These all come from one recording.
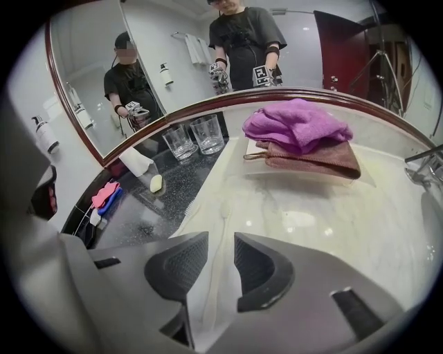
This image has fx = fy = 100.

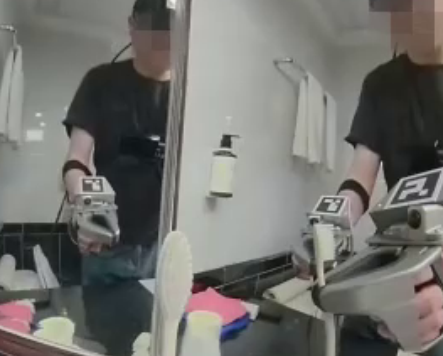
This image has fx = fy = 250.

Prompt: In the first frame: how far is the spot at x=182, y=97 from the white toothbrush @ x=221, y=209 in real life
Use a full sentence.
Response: The spot at x=182, y=97 lies at a distance from the white toothbrush @ x=221, y=209 of about 996 mm.

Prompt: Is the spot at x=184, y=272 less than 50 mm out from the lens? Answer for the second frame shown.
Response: No

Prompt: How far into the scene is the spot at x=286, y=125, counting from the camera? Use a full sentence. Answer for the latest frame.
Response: Measured from the camera, the spot at x=286, y=125 is 1043 mm away.

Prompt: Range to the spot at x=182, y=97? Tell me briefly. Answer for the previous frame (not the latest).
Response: The depth of the spot at x=182, y=97 is 724 mm.

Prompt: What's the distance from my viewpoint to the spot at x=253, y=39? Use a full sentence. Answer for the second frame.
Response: Measured from the camera, the spot at x=253, y=39 is 868 mm away.

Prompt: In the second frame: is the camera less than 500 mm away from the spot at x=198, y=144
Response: No

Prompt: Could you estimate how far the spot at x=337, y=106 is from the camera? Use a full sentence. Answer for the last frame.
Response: The distance between the lens and the spot at x=337, y=106 is 1460 mm.

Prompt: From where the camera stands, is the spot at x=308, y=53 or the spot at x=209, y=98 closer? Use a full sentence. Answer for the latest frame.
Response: Of the spot at x=308, y=53 and the spot at x=209, y=98, the camera is closer to the spot at x=209, y=98.

